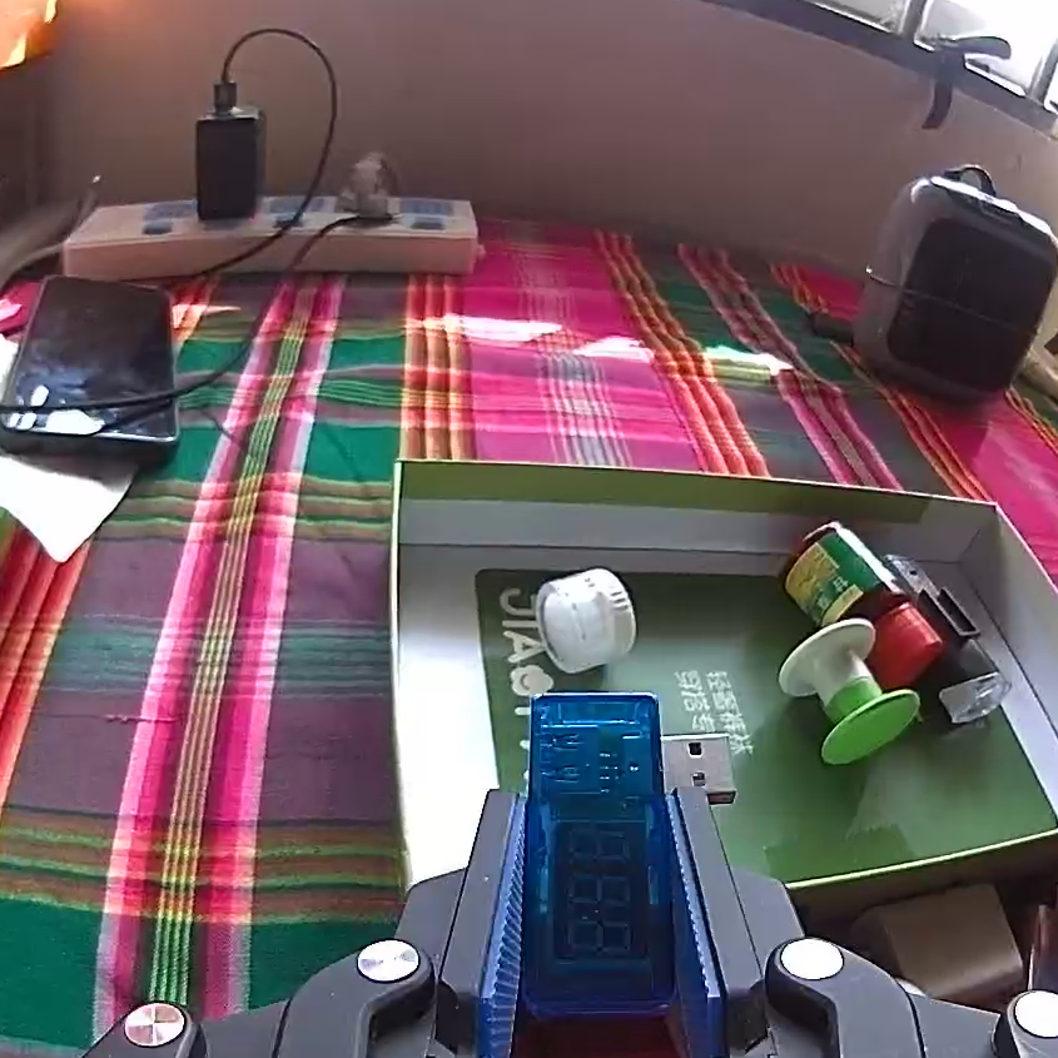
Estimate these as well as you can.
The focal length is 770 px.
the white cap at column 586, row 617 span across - 0.027 m
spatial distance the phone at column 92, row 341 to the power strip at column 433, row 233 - 0.204 m
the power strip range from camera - 0.397 m
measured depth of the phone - 0.273 m
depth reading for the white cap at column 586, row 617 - 0.211 m
